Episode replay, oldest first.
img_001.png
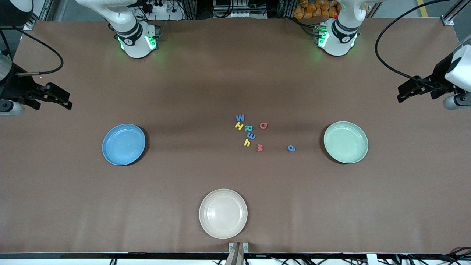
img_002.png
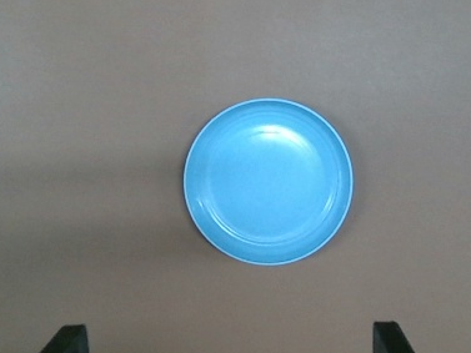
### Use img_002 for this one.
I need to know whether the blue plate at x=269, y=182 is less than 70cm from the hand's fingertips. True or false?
True.

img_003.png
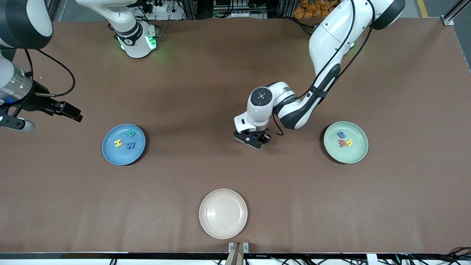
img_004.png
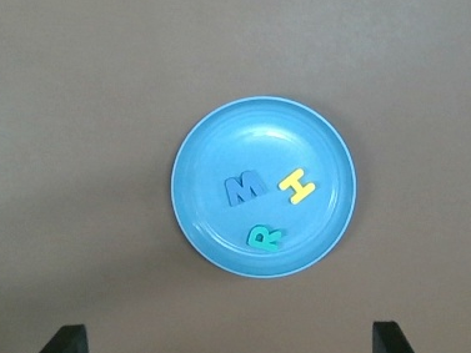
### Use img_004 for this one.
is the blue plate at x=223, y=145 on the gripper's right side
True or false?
False.

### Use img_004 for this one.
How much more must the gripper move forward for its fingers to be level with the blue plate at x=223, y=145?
36.9cm along the approach axis.

